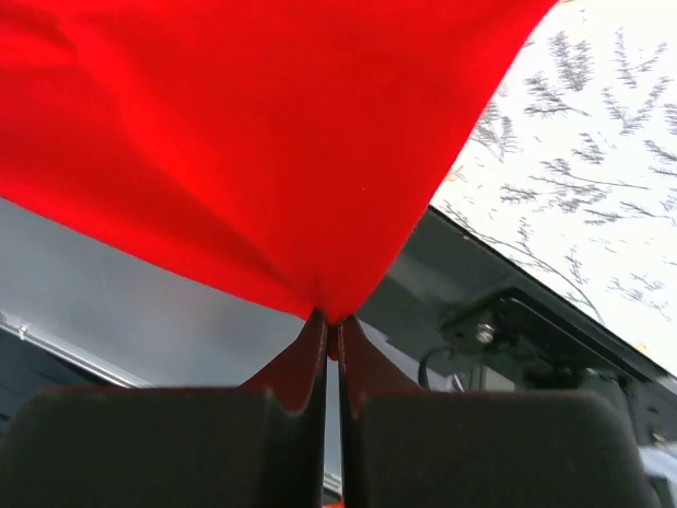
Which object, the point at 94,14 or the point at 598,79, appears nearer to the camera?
the point at 598,79

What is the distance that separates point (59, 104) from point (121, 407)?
0.23m

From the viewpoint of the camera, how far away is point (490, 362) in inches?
12.59

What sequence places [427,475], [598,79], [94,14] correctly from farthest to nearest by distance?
[94,14] > [598,79] > [427,475]

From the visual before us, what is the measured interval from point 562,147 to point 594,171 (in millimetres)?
20

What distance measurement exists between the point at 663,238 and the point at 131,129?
0.27m

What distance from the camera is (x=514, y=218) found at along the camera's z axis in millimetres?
225

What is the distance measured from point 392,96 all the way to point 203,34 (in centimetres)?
8.7

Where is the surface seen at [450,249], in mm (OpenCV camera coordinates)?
(65, -3, 252)

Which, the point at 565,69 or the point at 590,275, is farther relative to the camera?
the point at 590,275

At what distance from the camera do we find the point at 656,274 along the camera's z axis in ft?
0.74

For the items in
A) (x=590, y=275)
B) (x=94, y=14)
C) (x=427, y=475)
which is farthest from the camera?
(x=590, y=275)

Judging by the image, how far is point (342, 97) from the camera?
0.605 ft

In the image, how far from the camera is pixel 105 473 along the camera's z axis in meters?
0.03

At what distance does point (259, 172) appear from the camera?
0.723 feet

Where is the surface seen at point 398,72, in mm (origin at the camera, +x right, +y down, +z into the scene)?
(24, -73, 174)

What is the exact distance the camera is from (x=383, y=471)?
30 millimetres

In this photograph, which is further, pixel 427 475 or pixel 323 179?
pixel 323 179

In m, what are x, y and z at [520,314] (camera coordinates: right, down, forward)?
(0.117, 0.039, 0.275)

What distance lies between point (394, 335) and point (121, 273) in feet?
0.81

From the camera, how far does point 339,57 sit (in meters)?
0.18

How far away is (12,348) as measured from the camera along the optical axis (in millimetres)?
574

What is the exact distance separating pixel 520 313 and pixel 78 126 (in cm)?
27.6
